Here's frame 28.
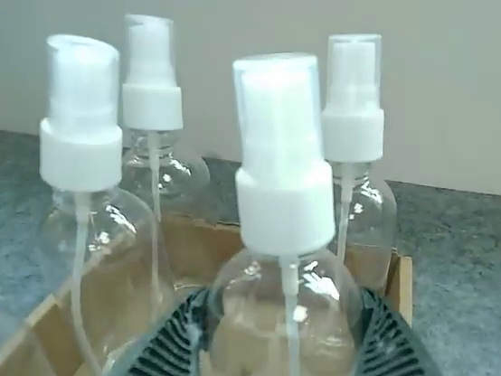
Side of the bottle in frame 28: right.
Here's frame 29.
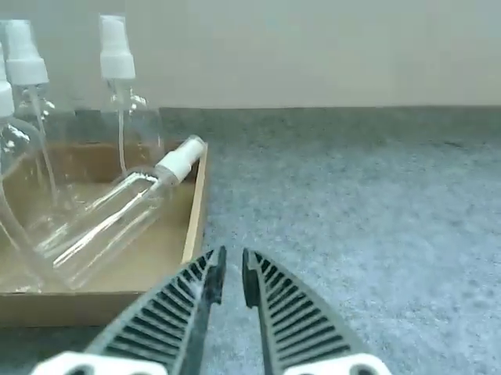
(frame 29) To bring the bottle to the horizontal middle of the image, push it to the right.
